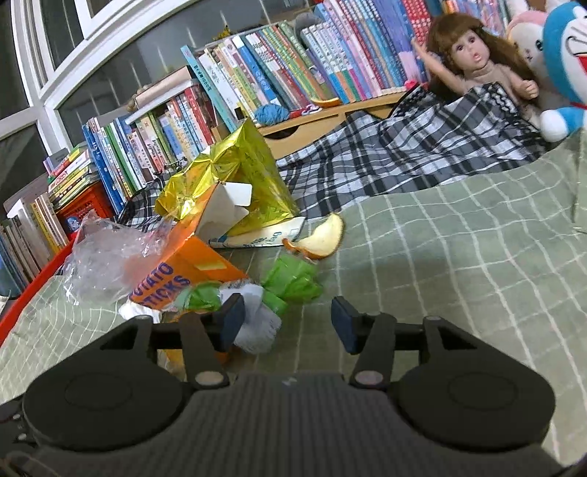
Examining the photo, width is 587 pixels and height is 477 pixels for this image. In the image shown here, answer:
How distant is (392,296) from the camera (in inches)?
7.37

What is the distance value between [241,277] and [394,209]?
159 millimetres

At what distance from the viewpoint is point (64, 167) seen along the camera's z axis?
573 mm

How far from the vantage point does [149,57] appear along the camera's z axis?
2.211 ft

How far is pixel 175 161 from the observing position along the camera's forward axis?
1.974ft

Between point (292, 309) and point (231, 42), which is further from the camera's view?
point (231, 42)

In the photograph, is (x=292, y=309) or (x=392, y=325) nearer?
(x=392, y=325)

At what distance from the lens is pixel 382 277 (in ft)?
0.670

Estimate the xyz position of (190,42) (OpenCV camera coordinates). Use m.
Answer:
(-0.305, -0.586, 0.650)

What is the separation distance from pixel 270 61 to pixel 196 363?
22.81 inches

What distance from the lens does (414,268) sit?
0.646ft

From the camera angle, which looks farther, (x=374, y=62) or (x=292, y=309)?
(x=374, y=62)

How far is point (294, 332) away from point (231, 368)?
0.178ft

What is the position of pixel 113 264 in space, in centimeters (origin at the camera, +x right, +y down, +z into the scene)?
(-15.6, 2.8, 20.6)

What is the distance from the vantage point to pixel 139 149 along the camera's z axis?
573 mm

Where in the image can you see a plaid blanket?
(404,154)

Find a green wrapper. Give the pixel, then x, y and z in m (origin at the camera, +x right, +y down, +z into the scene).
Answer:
(294, 281), at (0.003, 0.032, 0.180)

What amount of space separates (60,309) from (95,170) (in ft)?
1.319

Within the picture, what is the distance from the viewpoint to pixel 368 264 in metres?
0.221
